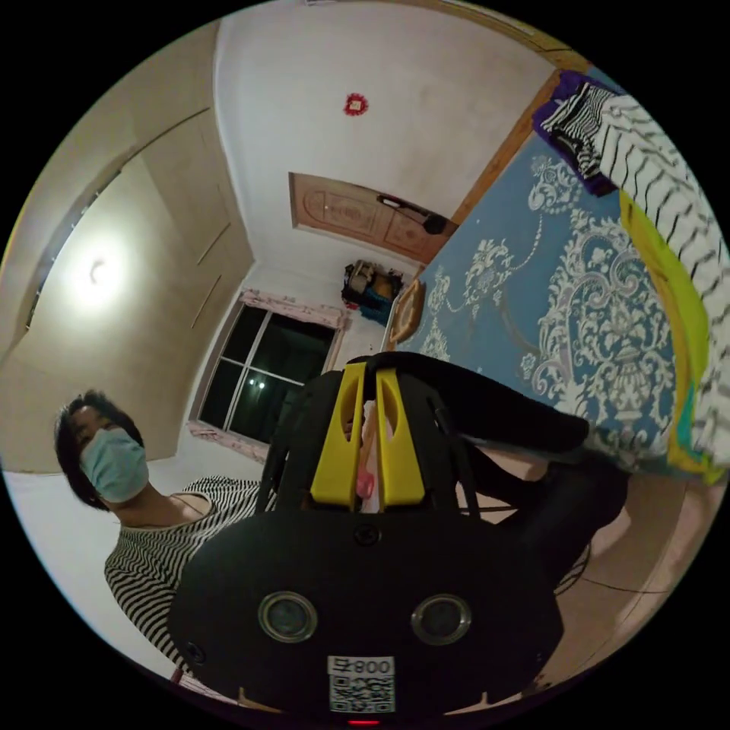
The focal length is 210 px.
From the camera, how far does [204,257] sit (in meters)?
2.37

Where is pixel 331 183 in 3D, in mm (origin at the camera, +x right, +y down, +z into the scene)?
(-457, -2345, 2027)

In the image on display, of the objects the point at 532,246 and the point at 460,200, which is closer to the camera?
the point at 532,246

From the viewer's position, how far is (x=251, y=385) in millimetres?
3575

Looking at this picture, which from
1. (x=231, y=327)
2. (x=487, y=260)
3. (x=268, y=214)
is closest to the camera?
(x=487, y=260)

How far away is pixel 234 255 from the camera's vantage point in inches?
118.96

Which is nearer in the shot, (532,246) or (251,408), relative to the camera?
(532,246)

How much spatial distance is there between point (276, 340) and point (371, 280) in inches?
81.10

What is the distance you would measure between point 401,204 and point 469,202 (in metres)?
0.83

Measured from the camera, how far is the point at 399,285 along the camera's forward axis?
10.900 ft

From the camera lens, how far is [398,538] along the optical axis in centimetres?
4.4

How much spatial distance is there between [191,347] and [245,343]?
105.7 centimetres

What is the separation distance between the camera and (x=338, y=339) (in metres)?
3.76

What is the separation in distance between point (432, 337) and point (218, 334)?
3920 millimetres

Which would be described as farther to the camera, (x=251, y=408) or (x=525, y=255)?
(x=251, y=408)

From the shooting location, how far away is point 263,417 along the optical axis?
352.0 centimetres

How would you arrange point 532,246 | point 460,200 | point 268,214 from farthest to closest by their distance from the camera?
point 268,214 → point 460,200 → point 532,246

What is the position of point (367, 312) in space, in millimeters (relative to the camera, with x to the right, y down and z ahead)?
(-3, -1054, 3723)

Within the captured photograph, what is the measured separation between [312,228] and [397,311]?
96.30 inches

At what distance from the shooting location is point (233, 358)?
3.60 metres

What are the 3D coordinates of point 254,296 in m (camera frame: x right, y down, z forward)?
(-2.145, -1.431, 3.562)

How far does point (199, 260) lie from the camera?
7.545 ft

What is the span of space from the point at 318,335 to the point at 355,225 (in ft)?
6.70
